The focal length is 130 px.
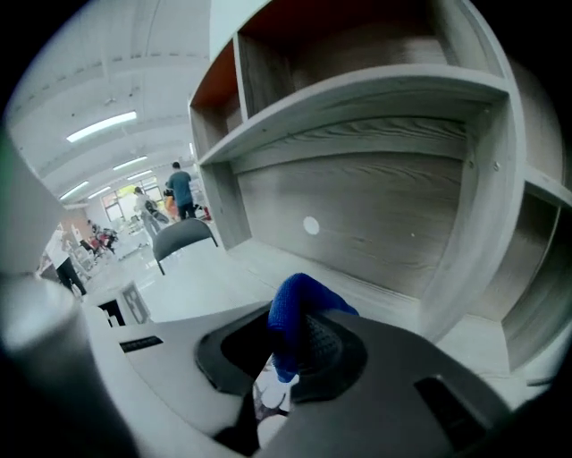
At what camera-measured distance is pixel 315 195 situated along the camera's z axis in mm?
309

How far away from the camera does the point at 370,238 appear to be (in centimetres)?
25.5

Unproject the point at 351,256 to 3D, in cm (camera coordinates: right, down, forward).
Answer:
(16.1, 6.0, 30.2)

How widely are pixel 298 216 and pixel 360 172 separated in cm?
19.6

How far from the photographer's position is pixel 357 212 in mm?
257

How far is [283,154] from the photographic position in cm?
29.5

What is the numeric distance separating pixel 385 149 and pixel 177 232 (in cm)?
112.6

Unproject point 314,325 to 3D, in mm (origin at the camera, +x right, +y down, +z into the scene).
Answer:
(19, 60, 76)

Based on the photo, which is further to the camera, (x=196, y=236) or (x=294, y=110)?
(x=196, y=236)

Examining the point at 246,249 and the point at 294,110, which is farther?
the point at 246,249

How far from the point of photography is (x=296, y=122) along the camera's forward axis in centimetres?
18.2

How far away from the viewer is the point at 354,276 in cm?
31.1

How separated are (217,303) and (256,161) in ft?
1.324

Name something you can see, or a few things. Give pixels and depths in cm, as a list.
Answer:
- cloth (294,313): 8.1 cm

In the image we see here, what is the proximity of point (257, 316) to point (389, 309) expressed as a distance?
0.937 feet

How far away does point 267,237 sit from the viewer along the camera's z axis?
51.3 cm

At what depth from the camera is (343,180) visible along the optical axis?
248 mm

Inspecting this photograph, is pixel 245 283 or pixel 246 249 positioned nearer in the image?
pixel 245 283
